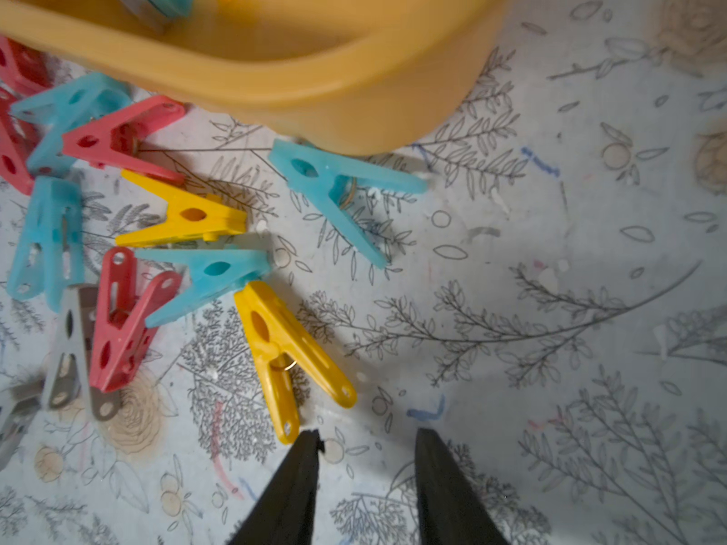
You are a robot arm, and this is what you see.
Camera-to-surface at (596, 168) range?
4 in

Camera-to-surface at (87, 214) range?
6 in

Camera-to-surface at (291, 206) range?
5 in

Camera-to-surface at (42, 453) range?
6 in

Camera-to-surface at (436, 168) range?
4 in

